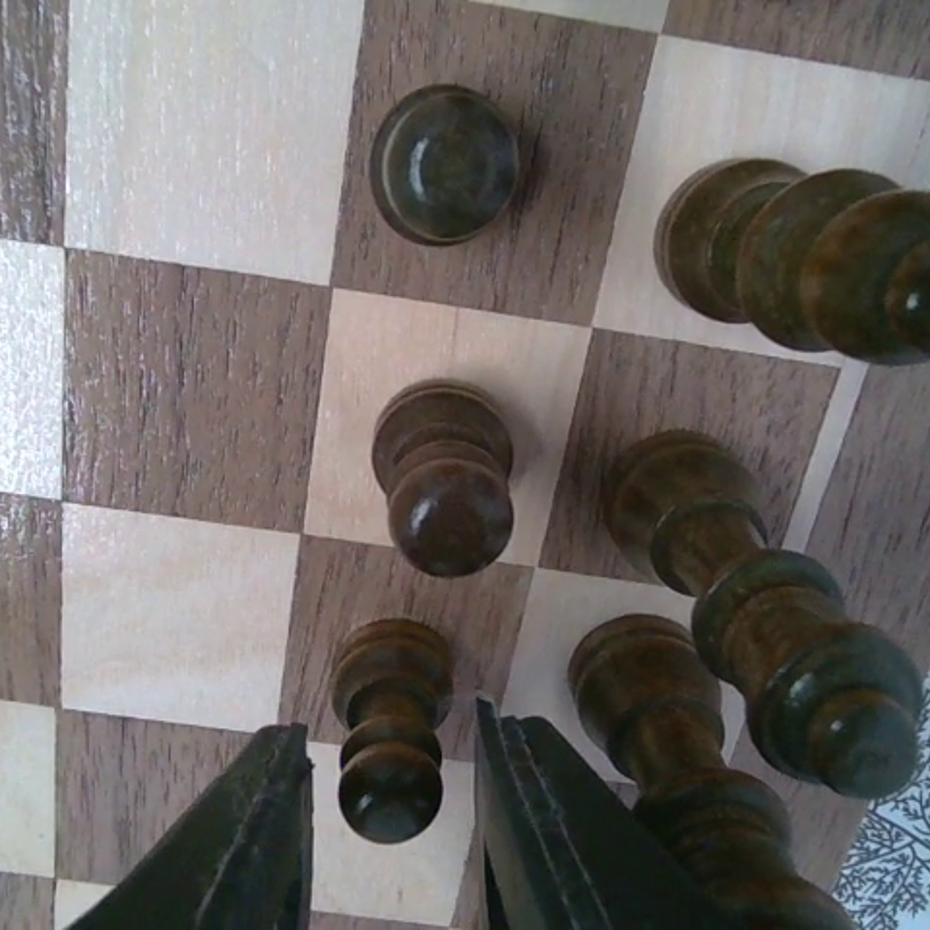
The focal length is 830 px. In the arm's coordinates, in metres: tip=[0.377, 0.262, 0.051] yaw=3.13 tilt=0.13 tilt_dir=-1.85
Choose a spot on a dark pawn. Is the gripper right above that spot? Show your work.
Dark pawn: pixel (394, 667)
Where the gripper would land: (411, 767)
Offset right in the picture ≈ -0.002 m
Offset up in the picture ≈ 0.008 m
Picture right, in the arm's axes = (cos(yaw), sin(yaw)) = (cos(3.13), sin(3.13)) = (-1.000, 0.012)
Picture up, in the arm's axes = (-sin(yaw), cos(yaw)) = (-0.012, -1.000)
Move = offset right × picture right + offset up × picture up = -0.002 × (-1.000, 0.012) + 0.008 × (-0.012, -1.000) = (0.002, -0.008) m
New position = tip + move = (0.377, 0.262) + (0.002, -0.008) = (0.379, 0.254) m
Distance to move = √(0.002² + (-0.008)²) = 0.008 m
Lined up (within 0.02 m)? 0.008 < 0.02, so yes
